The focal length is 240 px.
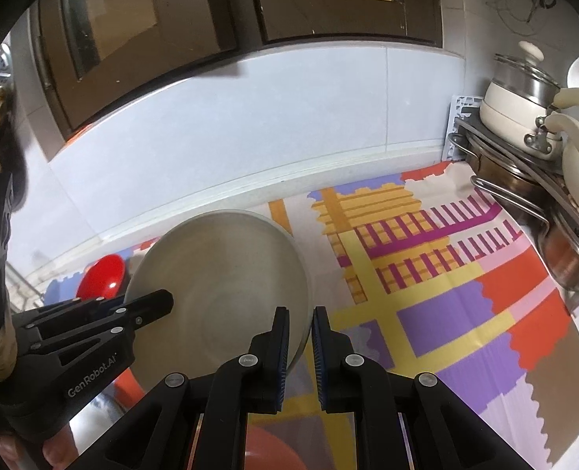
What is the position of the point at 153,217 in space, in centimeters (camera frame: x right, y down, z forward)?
(-24.3, -3.5, 38.6)

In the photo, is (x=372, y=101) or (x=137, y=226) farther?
(x=137, y=226)

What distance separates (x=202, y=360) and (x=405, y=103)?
1.473 ft

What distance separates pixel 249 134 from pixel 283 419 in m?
0.364

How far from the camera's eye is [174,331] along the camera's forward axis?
6.01 inches

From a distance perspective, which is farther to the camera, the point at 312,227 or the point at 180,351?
the point at 312,227

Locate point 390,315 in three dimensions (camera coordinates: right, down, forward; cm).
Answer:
(11.4, 9.0, 24.5)

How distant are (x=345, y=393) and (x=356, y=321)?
0.656 ft

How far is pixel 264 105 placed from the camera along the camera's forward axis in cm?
30.8

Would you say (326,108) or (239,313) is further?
(326,108)

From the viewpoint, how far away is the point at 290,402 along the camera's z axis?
0.200 m

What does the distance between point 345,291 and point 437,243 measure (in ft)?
0.509

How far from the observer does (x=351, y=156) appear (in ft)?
1.291

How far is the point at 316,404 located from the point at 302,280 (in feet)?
0.499

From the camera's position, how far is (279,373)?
7.4 cm

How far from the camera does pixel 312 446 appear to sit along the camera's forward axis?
0.535 feet

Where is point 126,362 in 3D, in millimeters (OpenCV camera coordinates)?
(-80, 59, 85)

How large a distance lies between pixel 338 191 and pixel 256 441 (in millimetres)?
369

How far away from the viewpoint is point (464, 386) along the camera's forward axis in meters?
0.166

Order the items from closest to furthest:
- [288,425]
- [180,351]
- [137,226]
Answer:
[180,351]
[288,425]
[137,226]

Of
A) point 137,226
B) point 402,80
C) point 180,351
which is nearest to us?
point 180,351

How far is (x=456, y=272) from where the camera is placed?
26.2cm

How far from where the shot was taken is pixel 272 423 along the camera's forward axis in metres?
0.186
